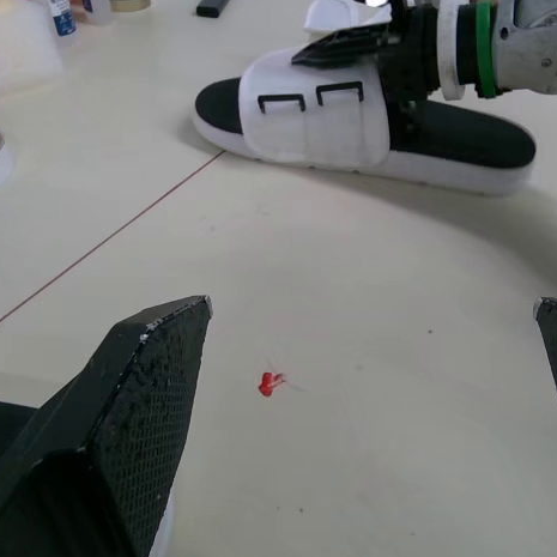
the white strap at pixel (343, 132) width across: 6.3 centimetres
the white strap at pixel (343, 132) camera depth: 32.8 centimetres
